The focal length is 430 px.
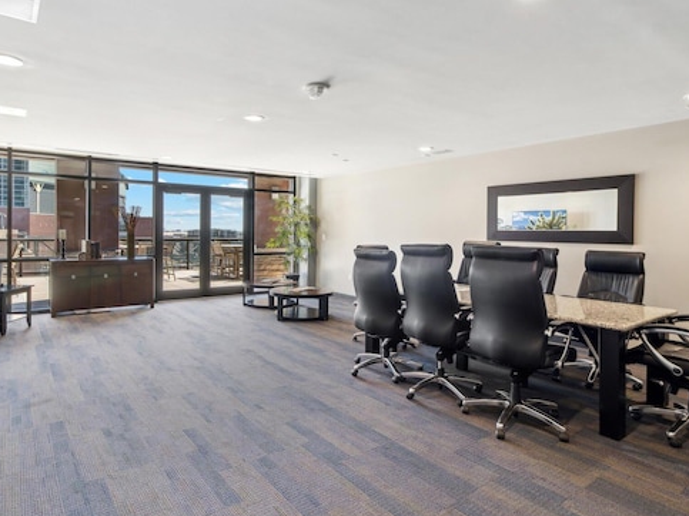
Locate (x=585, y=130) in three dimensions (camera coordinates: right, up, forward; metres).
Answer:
(2.60, 1.39, 4.79)

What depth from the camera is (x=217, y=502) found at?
2043 mm

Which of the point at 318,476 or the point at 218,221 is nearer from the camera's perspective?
the point at 318,476

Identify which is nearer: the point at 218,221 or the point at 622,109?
the point at 622,109

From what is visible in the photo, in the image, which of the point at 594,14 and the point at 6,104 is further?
the point at 6,104

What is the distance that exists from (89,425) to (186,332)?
2559mm

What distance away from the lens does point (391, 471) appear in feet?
7.80

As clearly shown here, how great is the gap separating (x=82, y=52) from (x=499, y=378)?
163 inches

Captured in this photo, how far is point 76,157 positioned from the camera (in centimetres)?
650

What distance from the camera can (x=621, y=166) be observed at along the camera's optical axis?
4.81 m

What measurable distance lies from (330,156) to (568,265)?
3.46 m

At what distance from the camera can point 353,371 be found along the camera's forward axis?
12.9ft

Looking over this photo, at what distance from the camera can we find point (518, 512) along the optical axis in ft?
6.81

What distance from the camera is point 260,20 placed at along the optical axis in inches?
89.2

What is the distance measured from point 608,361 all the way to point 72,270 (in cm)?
655

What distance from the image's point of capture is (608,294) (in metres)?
4.09

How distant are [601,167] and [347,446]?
4.28 metres

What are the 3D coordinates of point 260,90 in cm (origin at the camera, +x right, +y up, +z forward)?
(-69, 136, 339)

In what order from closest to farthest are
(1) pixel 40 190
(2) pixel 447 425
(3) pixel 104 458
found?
1. (3) pixel 104 458
2. (2) pixel 447 425
3. (1) pixel 40 190

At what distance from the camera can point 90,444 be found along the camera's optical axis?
2.52 meters

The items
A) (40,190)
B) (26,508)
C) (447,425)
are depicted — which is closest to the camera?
(26,508)

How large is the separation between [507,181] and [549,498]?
4407 millimetres

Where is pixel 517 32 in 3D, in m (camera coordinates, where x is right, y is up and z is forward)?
(0.96, 1.27, 2.44)
